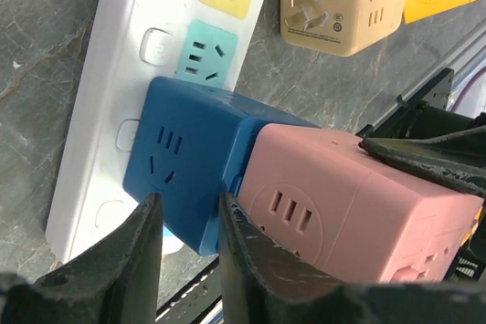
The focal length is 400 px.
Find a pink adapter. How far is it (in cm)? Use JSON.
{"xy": [370, 222], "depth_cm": 10.9}
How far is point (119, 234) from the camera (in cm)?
10.1
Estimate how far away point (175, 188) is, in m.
0.162
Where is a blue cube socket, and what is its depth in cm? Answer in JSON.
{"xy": [204, 121], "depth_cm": 15.4}
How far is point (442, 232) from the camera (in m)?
0.118
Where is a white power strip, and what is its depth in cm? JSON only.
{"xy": [150, 6], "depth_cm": 16.4}
